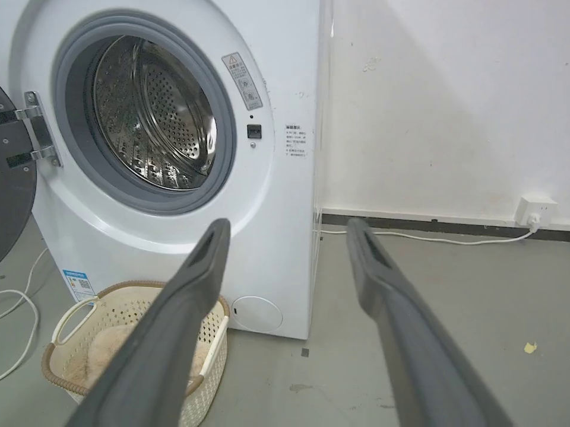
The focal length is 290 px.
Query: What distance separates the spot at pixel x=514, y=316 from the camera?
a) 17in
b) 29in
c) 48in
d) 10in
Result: b
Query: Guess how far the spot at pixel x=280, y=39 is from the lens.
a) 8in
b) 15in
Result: b
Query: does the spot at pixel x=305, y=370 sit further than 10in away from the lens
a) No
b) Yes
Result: b
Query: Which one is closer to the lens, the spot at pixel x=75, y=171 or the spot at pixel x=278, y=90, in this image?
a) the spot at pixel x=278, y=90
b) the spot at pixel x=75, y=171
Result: a
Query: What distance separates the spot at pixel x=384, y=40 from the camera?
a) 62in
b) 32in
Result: b
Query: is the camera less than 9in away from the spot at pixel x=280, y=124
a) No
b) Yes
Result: a
